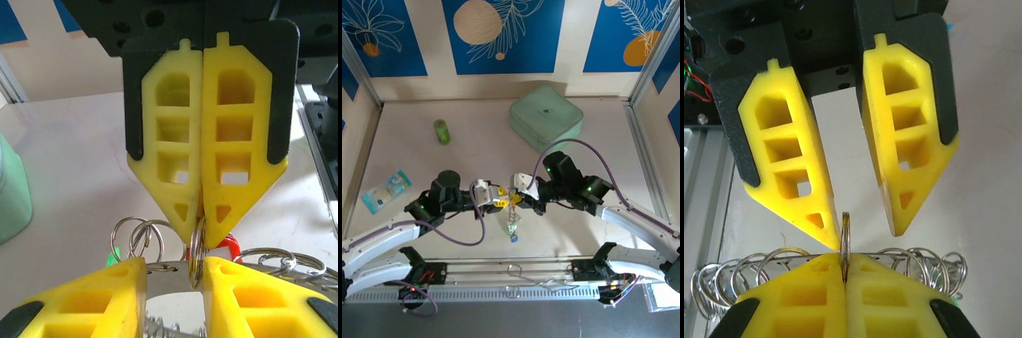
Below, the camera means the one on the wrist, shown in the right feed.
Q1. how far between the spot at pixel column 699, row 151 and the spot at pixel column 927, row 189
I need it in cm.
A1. 33.2cm.

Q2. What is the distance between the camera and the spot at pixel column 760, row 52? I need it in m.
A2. 0.087m.

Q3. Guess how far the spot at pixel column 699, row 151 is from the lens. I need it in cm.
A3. 34.0cm.

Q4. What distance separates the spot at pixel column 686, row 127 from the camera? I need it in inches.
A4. 13.8in.

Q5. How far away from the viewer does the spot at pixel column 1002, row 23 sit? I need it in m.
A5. 0.530m.

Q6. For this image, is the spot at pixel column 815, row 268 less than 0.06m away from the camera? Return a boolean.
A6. False

